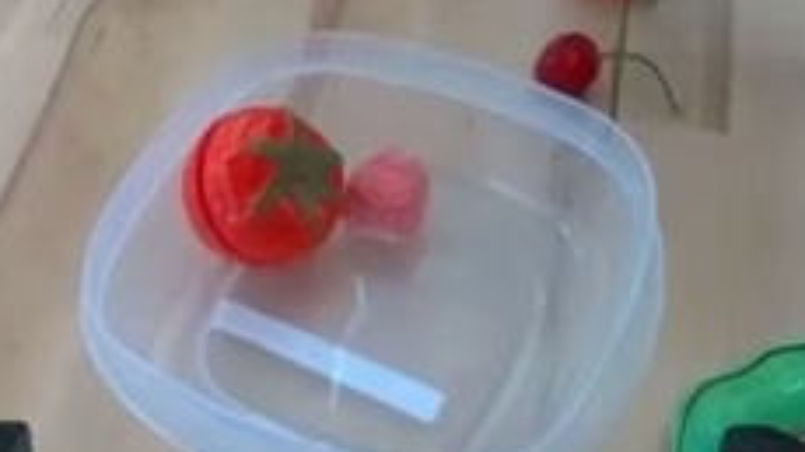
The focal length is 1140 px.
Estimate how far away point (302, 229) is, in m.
0.380
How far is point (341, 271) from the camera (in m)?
0.407
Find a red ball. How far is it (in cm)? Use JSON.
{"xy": [267, 183], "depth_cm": 37.2}
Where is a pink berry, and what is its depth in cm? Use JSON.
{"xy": [390, 187], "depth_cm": 39.7}
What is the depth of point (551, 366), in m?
0.380
